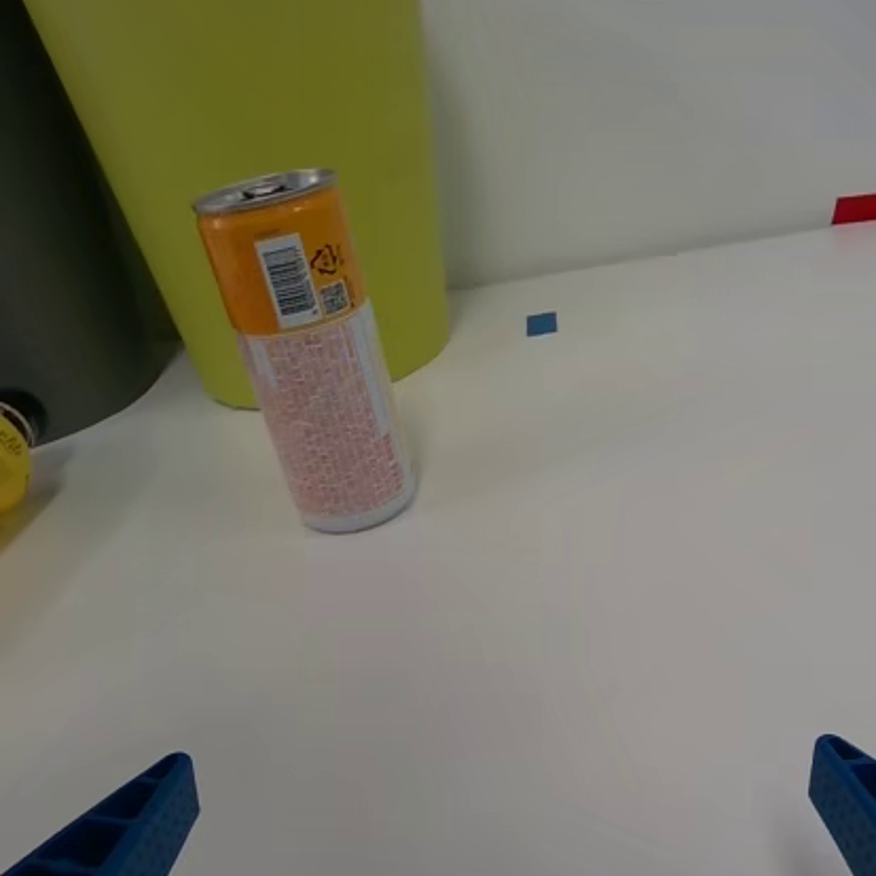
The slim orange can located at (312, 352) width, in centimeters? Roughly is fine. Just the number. 5
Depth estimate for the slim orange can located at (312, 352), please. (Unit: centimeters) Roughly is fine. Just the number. 30
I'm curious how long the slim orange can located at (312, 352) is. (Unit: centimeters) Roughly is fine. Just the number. 14
